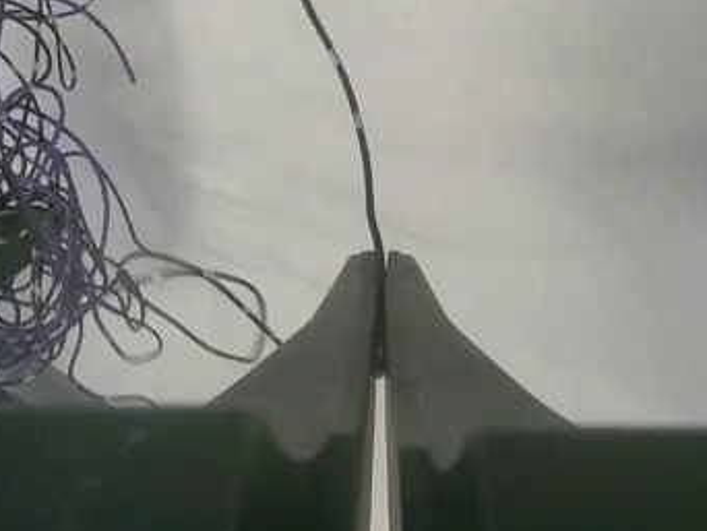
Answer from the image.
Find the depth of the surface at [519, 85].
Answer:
~21.6 centimeters
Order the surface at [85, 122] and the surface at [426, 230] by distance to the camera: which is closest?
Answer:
The surface at [426, 230]
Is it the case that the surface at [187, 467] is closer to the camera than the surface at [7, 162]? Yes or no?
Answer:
Yes
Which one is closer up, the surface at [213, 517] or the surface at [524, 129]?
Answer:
The surface at [213, 517]
